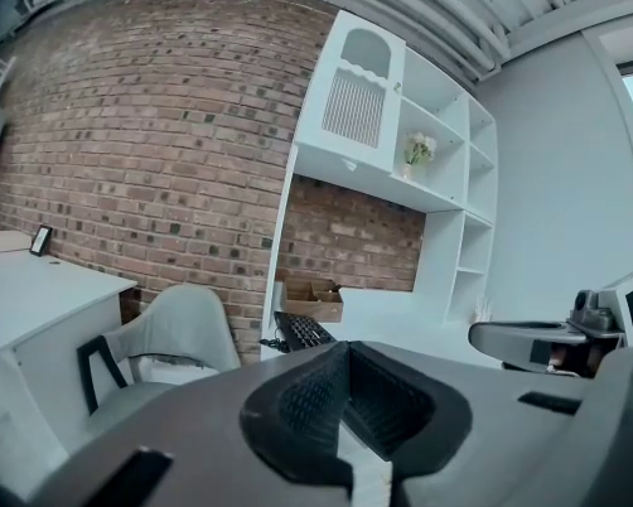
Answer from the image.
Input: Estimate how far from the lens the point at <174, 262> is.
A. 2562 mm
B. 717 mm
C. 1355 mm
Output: B
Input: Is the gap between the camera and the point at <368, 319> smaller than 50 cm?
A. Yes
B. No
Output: B
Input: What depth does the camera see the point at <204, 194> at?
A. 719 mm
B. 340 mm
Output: A
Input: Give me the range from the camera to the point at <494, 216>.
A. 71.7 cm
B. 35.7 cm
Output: A
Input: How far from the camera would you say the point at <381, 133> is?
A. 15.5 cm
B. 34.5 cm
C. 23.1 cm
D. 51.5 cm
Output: D
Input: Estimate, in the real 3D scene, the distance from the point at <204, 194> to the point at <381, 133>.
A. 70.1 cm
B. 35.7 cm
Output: A
